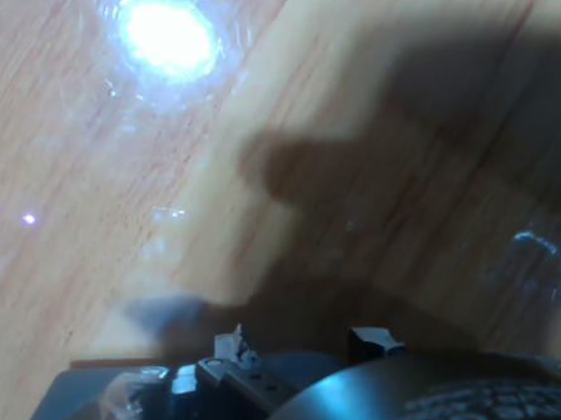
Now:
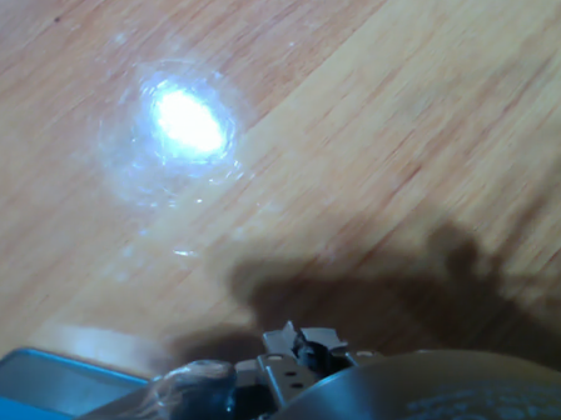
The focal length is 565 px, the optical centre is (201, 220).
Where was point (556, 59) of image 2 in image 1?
out of view
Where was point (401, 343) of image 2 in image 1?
[557, 255]
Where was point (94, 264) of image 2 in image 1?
[117, 275]
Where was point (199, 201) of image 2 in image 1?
[230, 150]
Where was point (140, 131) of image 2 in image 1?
[119, 78]
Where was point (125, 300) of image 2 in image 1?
[173, 309]
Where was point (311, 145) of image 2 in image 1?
[365, 19]
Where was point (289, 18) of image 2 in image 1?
out of view
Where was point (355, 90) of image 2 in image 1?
out of view
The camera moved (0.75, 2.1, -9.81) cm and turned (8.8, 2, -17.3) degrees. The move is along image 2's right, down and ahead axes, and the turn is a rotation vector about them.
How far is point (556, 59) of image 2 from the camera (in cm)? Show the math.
Match in image 1: out of view, so can't triangulate
Estimated depth ≈ 32.9 cm
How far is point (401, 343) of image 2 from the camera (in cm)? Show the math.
Match in image 1: (557, 255)
Lens distortion: small
With the camera's turn undone = (557, 255) rotated by (-8.8, -2, 17.3) degrees = (503, 445)
Parallax in x = 503 − 401 = 102 px
Pixels from centre = 503 − 201 = 302 px
Depth = (focal length × move right − pixels from centre × move ahead) / parallax = (565 × 0.75 − 302 × (-9.81)) / 102 = (423.75 − (-2962.62)) / 102 = 3386.37 / 102 = 33.2 cm
